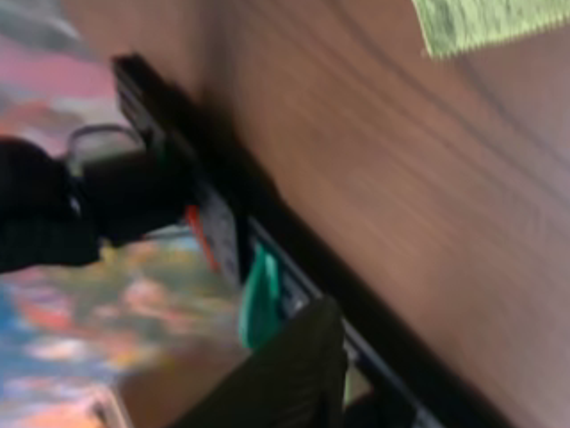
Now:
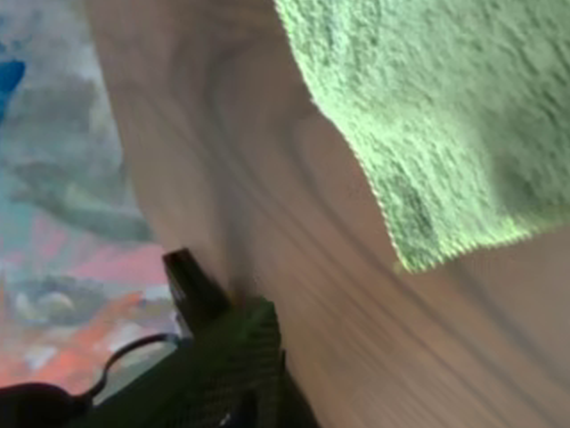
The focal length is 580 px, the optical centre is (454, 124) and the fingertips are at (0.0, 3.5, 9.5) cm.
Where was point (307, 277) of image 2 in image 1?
[303, 73]
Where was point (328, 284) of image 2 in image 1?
[329, 79]
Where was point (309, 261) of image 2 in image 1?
[311, 62]
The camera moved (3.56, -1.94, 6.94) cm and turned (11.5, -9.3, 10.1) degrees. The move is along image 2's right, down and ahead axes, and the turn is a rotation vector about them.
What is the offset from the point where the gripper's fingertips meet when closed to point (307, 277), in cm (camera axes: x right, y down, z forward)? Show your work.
In image 1: (303, 73)
Lens distortion: small
Corrected for the turn = (303, 73) rotated by (-11.5, 9.3, -10.1) degrees = (403, 208)
Shift in x = 403 - 307 = 96 px
Pixels from centre = 403 - 454 = -51 px
Depth = (focal length · move right - pixels from centre · move ahead) / shift = (580 · 3.56 - (-51) · 6.94) / 96 = (2064.8 - (-353.94)) / 96 = 2418.74 / 96 = 25.2 cm
Right of the camera = (x - centre x) · depth / focal length = (307 - 454) · 25.2 / 580 = -6.4 cm
Down from the camera = (y - centre y) · depth / focal length = (277 - 124) · 25.2 / 580 = 6.6 cm
Offset = (right, down, depth) - fingertips = (-6.4, 6.6, 25.2) - (0.0, 3.5, 9.5) = (-6.4, 3.1, 15.7) cm
Between the fingers? no
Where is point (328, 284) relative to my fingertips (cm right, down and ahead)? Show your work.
In image 1: (329, 79)
Lens distortion: small
Corrected for the turn = (329, 79) rotated by (-11.5, 9.3, -10.1) degrees = (429, 209)
Shift in x = 429 - 328 = 101 px
Pixels from centre = 429 - 454 = -25 px
Depth = (focal length · move right - pixels from centre · move ahead) / shift = (580 · 3.56 - (-25) · 6.94) / 101 = (2064.8 - (-173.5)) / 101 = 2238.3 / 101 = 22.2 cm
Right of the camera = (x - centre x) · depth / focal length = (328 - 454) · 22.2 / 580 = -4.8 cm
Down from the camera = (y - centre y) · depth / focal length = (284 - 124) · 22.2 / 580 = 6.1 cm
Offset = (right, down, depth) - fingertips = (-4.8, 6.1, 22.2) - (0.0, 3.5, 9.5) = (-4.8, 2.6, 12.7) cm
Between the fingers? no
